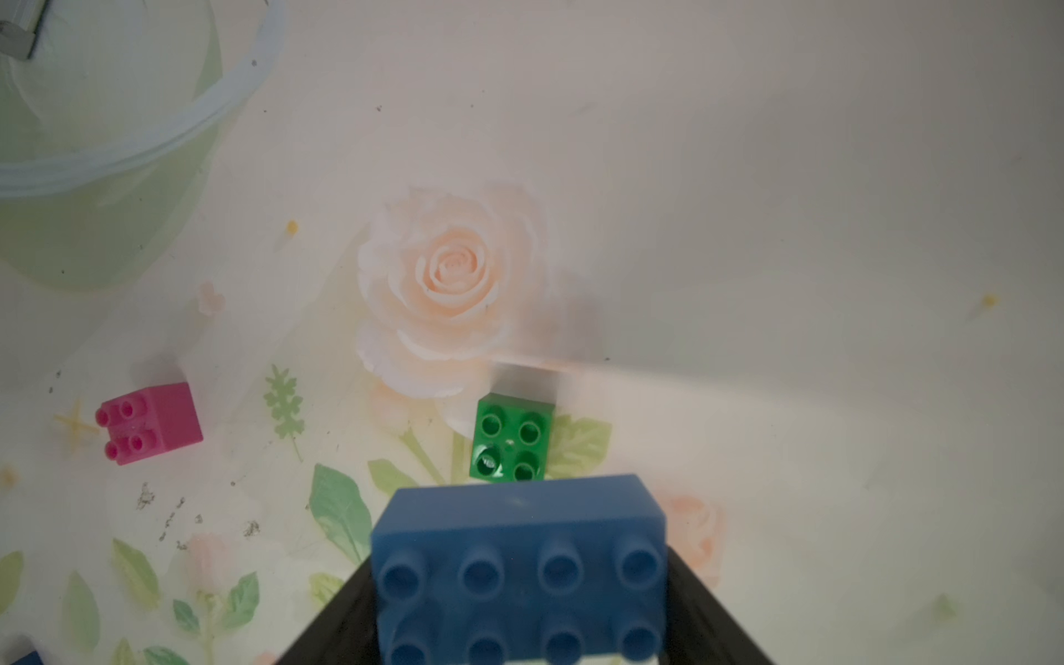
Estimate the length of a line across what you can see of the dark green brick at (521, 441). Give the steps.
Physical size ~ 3.2 cm
Endpoints: (474, 434), (548, 446)
Apparent size = sqrt((548 - 474)**2 + (446 - 434)**2) = 75 px
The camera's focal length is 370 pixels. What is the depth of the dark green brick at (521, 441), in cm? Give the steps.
Depth = focal length * physical size / apparent size = 370 * 3.2 / 75 = 15.8 cm
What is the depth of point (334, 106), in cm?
18.6
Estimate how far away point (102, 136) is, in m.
0.210
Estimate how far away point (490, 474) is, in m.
0.163
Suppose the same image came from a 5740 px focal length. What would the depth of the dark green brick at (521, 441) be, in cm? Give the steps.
Depth = focal length * physical size / apparent size = 5740 * 3.2 / 75 = 244.9 cm
